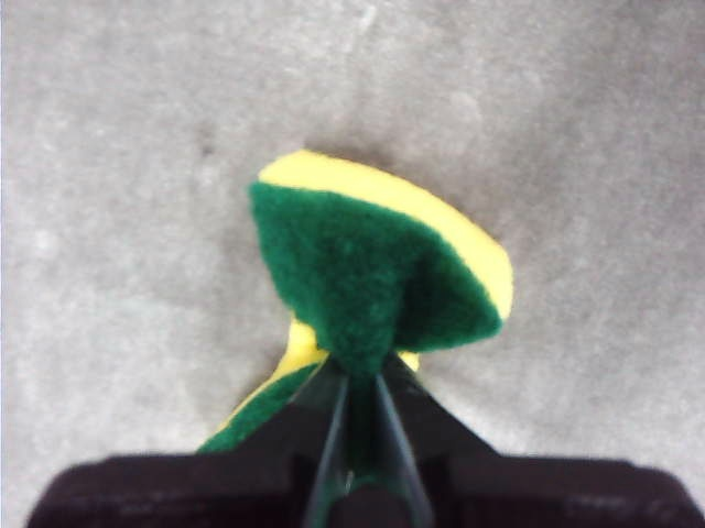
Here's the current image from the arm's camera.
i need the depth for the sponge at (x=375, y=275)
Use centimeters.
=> 11.6
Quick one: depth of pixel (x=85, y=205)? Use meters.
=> 0.141
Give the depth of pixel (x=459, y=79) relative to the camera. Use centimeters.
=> 12.4
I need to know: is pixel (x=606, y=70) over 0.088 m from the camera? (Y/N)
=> Y
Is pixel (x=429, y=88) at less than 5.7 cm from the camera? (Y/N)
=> N
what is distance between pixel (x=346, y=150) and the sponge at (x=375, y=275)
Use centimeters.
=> 3.6
